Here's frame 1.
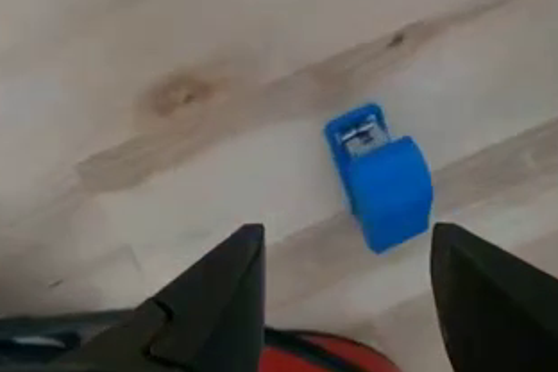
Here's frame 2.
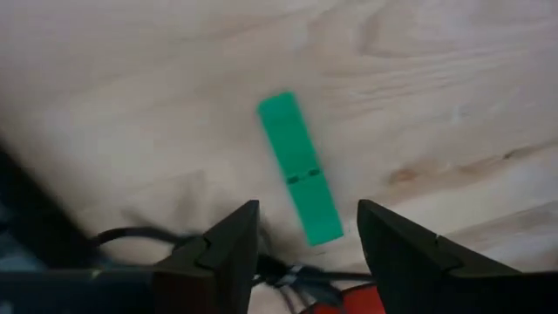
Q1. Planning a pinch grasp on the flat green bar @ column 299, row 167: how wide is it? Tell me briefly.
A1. Just about 0.018 metres.

